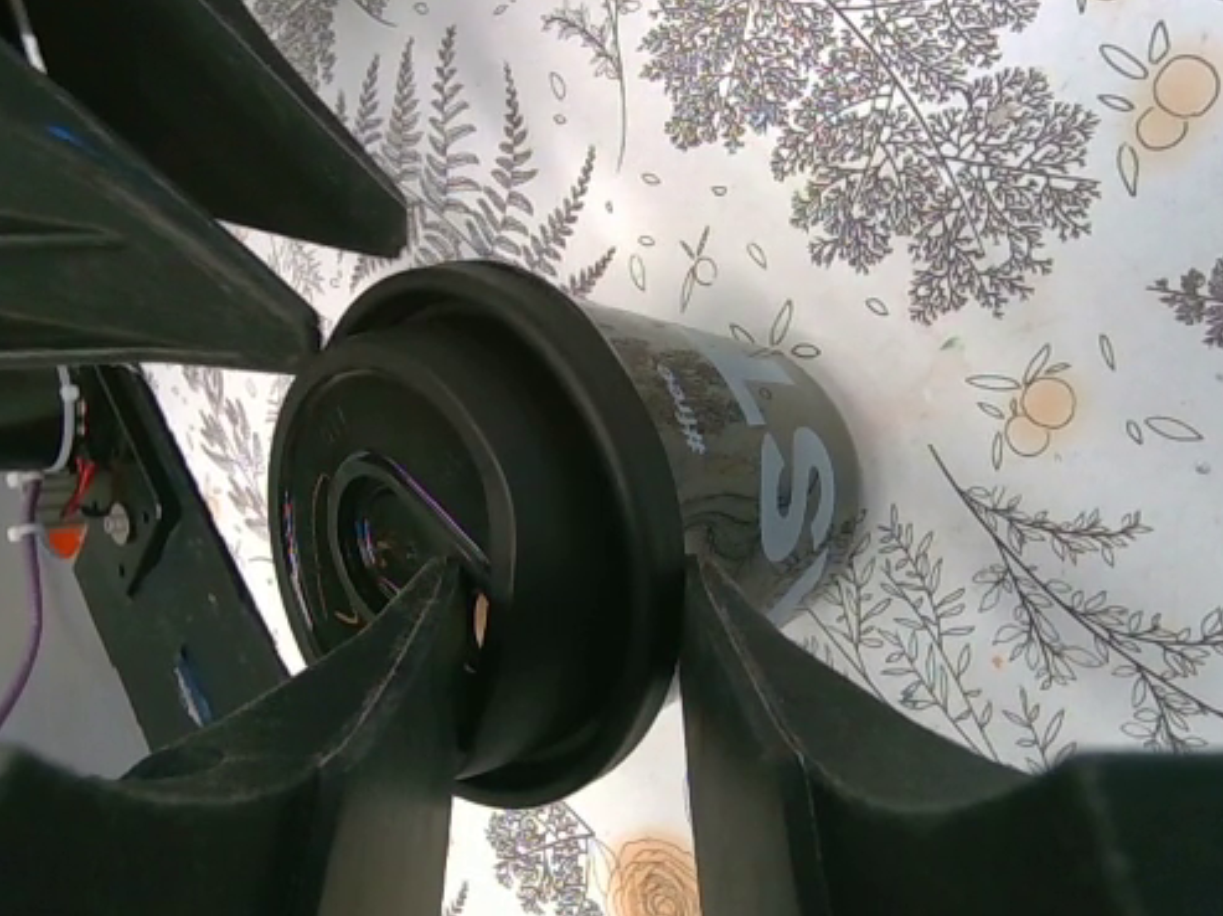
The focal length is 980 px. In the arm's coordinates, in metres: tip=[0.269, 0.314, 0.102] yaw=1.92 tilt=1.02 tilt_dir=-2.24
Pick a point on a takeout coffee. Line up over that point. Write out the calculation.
Takeout coffee: at (765, 477)
Going straight down, the gripper lands at: (808, 532)
Error right in the picture ≈ 0.008 m (measured parallel to the ground, though from here the point appears left of the landing spot)
Error up in the picture ≈ 0.013 m
Picture right, in the arm's axes = (cos(yaw), sin(yaw)) = (cos(1.92), sin(1.92)) = (-0.342, 0.940)
Picture up, in the arm's axes = (-sin(yaw), cos(yaw)) = (-0.940, -0.342)
Move = error right · picture right + error up · picture up = 0.008 · (-0.342, 0.940) + 0.013 · (-0.940, -0.342) = (-0.015, 0.003) m
Target = tip + move = (0.269, 0.314) + (-0.015, 0.003) = (0.254, 0.317) m
Length of the move = √((-0.015)² + 0.003²) = 0.015 m
Lined up already (within 0.02 m)? 0.015 < 0.02, so yes
